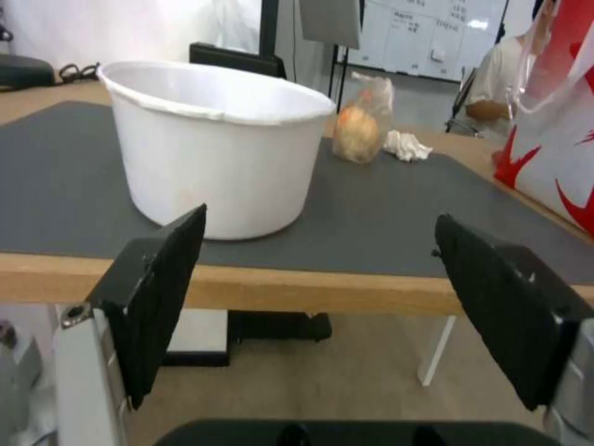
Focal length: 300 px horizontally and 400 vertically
<question>Compute the norm of the vector from the point at x=361, y=227 to the point at x=385, y=20. Use mm. Return JSON.</question>
<answer>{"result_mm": 2832}</answer>
<question>Depth of the point at x=346, y=259 from the viewer in mm? Return JSON.</question>
<answer>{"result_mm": 293}</answer>
<question>What's the range from the camera to the point at x=374, y=31 in mm? Return JSON.</question>
<answer>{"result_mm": 2720}</answer>
<question>I need to know: is the point at x=396, y=408 over 600 millimetres from the camera? Return JSON.</question>
<answer>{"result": true}</answer>
